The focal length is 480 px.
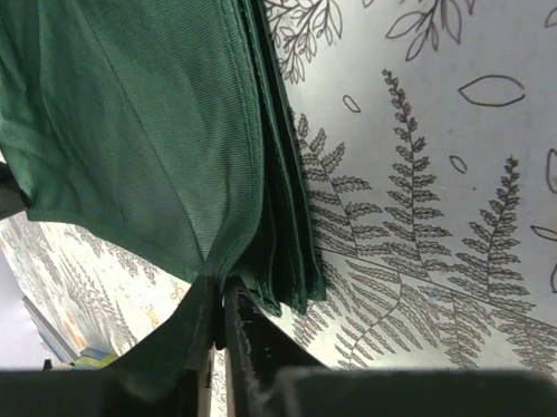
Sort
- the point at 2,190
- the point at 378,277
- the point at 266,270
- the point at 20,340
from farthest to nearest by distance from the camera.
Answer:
the point at 20,340 > the point at 2,190 > the point at 266,270 > the point at 378,277

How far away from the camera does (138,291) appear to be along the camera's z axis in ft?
0.909

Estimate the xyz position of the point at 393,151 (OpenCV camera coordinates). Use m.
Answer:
(0.024, -0.012, 0.105)

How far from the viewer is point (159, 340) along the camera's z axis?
0.089 metres

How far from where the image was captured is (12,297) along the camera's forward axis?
78.1 centimetres

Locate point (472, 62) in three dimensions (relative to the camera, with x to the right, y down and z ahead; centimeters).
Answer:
(3.2, -2.5, 8.6)

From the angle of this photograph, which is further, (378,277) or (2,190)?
(2,190)

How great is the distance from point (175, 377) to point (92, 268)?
289mm

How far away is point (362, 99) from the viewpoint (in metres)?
0.105

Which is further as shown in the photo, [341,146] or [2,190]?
[2,190]

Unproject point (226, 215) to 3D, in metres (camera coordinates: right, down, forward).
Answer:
(-0.017, 0.002, 0.155)

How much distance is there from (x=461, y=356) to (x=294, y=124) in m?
0.068

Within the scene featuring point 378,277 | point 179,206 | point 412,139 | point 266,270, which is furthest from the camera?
point 179,206

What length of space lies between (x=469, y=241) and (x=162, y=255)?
13.8cm

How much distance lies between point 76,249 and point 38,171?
9.4 cm

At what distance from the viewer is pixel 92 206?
243mm

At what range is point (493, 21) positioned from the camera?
0.081 meters

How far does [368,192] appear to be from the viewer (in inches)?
4.53

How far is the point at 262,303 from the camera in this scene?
0.156 m

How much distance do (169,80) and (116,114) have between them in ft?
0.153

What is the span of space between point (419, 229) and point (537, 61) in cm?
4.2

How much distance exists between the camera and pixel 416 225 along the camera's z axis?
0.110 meters

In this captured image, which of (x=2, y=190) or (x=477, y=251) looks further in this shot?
(x=2, y=190)
